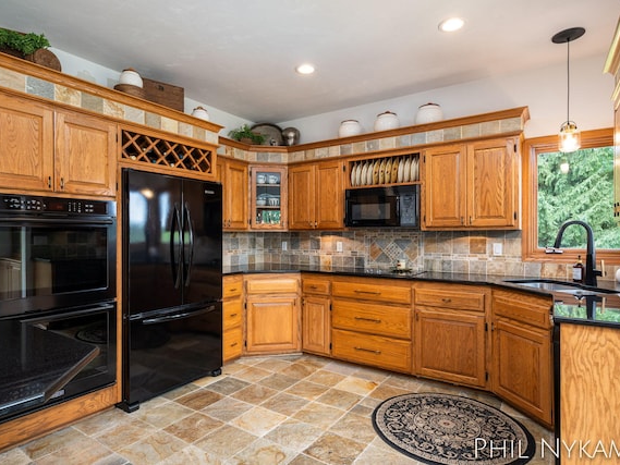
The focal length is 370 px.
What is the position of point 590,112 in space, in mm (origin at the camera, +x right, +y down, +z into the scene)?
(2336, -1000, 3131)

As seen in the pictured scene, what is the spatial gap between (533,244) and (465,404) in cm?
155

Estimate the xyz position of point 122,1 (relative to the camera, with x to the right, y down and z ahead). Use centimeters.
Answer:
(-117, -144, 229)

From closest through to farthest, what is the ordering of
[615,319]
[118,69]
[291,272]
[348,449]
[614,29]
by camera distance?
[615,319] < [348,449] < [614,29] < [118,69] < [291,272]

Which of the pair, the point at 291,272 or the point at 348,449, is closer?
the point at 348,449

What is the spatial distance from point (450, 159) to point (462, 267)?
1.05 meters

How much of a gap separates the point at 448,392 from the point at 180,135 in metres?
3.08

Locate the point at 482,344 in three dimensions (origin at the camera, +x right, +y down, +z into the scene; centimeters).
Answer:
(138, 90, 301)

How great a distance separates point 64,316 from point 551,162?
4.05 metres

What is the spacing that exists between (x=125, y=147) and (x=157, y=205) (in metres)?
0.48

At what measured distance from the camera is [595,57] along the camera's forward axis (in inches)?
122

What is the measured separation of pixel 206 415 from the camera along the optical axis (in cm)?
264

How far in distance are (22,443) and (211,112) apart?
3382mm

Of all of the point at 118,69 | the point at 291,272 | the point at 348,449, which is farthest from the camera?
the point at 291,272

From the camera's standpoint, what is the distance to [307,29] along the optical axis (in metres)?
2.65

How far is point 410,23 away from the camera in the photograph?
2578 mm

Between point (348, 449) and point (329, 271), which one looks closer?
point (348, 449)

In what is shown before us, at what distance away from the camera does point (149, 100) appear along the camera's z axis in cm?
306

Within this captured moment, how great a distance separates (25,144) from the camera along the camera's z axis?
7.30ft

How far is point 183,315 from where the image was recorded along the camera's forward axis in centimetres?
305

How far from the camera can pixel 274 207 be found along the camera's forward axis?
4.33 m

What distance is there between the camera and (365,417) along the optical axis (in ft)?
8.56
